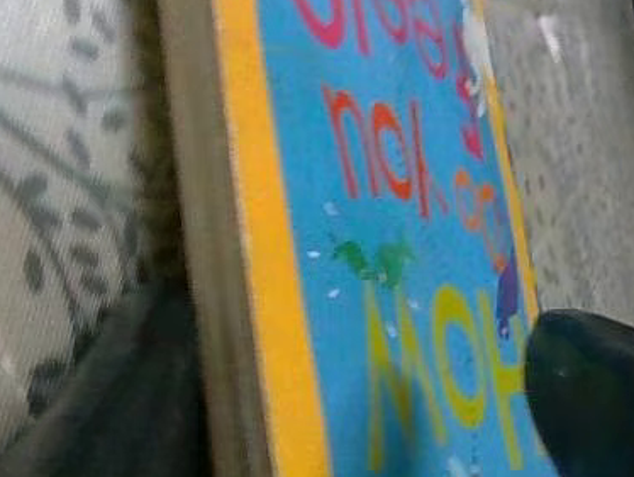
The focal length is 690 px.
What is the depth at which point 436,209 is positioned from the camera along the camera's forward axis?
14.9 cm

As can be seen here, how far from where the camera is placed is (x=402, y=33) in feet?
0.52

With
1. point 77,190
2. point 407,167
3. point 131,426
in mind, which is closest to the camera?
point 131,426

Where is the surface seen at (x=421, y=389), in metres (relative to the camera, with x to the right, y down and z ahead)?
(0.019, 0.027, 0.121)

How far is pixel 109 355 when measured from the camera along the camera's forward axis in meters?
0.08

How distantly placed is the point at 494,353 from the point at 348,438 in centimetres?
7.5

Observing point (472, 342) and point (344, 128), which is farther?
point (472, 342)

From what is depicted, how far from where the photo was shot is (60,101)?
0.09 metres

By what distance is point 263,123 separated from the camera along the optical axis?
0.322ft

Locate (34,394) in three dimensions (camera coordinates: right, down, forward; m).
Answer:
(-0.032, 0.018, 0.077)

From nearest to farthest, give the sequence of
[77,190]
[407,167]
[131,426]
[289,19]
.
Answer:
[131,426]
[77,190]
[289,19]
[407,167]

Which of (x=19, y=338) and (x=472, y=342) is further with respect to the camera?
(x=472, y=342)

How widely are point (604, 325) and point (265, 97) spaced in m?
0.06

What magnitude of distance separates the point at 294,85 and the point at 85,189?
0.04 meters

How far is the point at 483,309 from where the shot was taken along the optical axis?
0.525ft

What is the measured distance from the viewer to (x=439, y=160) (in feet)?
0.52

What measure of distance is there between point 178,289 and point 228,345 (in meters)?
0.01

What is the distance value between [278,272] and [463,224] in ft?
0.26

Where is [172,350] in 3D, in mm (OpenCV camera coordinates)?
(-17, 13, 79)

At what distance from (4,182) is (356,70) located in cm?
7.1

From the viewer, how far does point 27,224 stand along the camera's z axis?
0.08 metres

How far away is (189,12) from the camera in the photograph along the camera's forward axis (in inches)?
3.82

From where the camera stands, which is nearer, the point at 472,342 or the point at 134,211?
the point at 134,211
